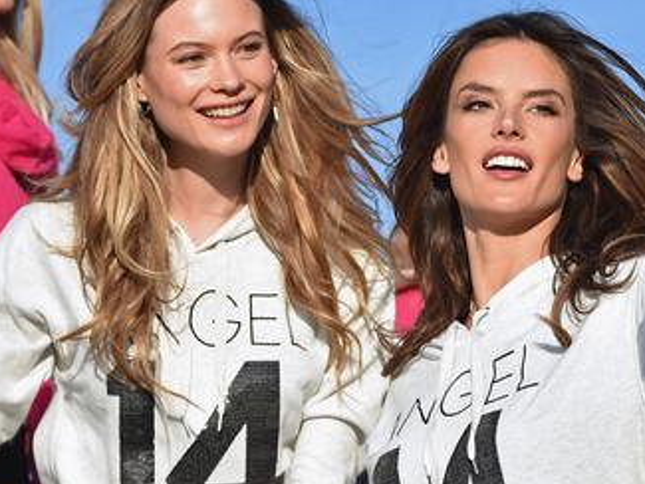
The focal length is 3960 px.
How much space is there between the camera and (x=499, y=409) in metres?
8.34

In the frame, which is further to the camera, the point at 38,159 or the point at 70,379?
the point at 38,159

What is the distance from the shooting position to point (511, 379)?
8445 millimetres

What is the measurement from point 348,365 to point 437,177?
0.93 metres

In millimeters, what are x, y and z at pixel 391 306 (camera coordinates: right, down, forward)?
(164, 153, 9364)

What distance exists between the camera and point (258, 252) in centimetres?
915

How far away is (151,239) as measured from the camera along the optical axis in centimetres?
903

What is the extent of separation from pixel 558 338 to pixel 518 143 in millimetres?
689

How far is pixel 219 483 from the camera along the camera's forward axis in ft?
28.2

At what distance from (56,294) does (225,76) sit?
2.22 feet

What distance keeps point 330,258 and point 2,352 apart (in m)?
0.87

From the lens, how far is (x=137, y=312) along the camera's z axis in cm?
876

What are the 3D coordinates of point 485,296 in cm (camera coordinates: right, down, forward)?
(38, 13, 913)

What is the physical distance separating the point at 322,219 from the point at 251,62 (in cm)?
41

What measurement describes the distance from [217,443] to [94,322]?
0.38m

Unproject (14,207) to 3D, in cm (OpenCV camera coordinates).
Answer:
(-77, -9, 998)

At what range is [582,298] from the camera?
8462 millimetres

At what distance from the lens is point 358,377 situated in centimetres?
901

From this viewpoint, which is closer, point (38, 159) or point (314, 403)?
point (314, 403)

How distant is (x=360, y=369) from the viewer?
9.03 metres
